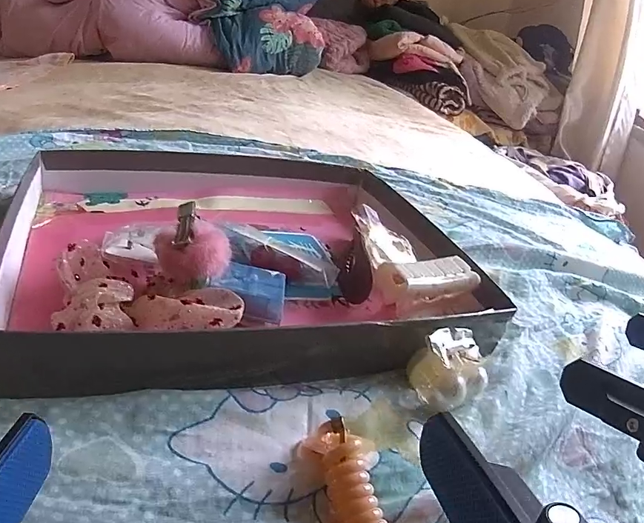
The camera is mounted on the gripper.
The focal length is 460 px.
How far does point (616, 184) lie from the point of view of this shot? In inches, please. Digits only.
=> 67.7
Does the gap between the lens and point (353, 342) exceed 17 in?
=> no
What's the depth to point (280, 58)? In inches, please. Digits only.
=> 46.8
